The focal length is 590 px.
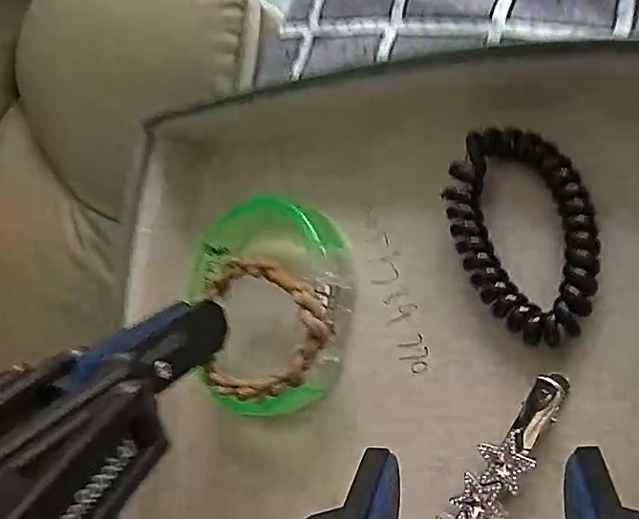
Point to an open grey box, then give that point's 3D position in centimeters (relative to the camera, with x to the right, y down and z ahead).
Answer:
(418, 73), at (2.6, -5.4, 16.3)

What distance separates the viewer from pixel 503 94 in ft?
0.524

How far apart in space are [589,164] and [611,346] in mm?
51

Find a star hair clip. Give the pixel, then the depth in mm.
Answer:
[494,477], 154 mm

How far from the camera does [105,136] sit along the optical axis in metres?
0.455

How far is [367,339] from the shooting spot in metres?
0.187

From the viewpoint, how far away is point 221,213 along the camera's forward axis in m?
0.237

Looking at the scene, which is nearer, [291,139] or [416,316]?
[416,316]

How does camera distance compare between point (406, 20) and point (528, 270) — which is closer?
point (528, 270)

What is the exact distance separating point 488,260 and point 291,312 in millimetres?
78

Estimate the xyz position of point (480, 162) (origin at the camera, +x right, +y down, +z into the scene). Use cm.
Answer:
(4.5, -2.8, 16.4)

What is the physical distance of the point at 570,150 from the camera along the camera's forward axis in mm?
152

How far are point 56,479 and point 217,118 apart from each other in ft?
0.488

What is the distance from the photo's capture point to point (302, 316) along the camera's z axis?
0.640ft

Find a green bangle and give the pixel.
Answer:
[265,227]

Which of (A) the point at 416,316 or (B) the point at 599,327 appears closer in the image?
(B) the point at 599,327

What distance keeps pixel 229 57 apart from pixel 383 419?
13.24 inches

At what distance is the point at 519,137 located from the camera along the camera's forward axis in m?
0.158

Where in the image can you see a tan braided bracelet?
[302,335]

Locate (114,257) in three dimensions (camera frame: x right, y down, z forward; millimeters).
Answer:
(-173, -5, 472)

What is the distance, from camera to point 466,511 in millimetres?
157

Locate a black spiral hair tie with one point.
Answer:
(522, 235)
